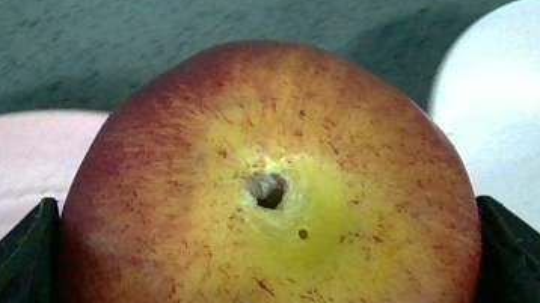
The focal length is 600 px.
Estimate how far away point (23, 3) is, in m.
0.26
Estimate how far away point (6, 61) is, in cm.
24.8
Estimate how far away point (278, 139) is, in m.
0.09
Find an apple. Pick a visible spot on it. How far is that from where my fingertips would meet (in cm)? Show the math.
Where the fingertips would meet: at (255, 221), depth: about 10.2 cm
Apple: at (269, 255), depth: about 8.1 cm
Forward = object depth - fingertip depth = 8.1 - 10.2 = -2.1 cm
Right of the fingertips: about 0.0 cm
Down from the fingertips: about 0.0 cm
Total distance = sqrt(forward^2 + right^2 + down^2) = sqrt((-2.1)^2 + 0.0^2 + 0.0^2) = 2.1 cm
